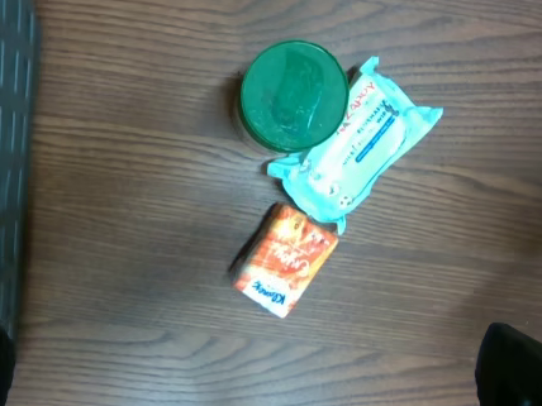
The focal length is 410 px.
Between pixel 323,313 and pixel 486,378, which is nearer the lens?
Pixel 486,378.
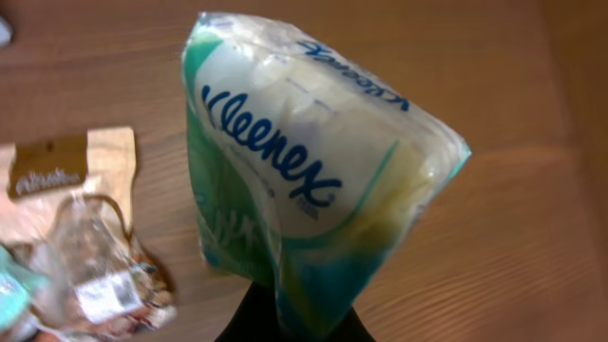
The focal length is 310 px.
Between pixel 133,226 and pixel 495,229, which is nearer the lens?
Pixel 133,226.
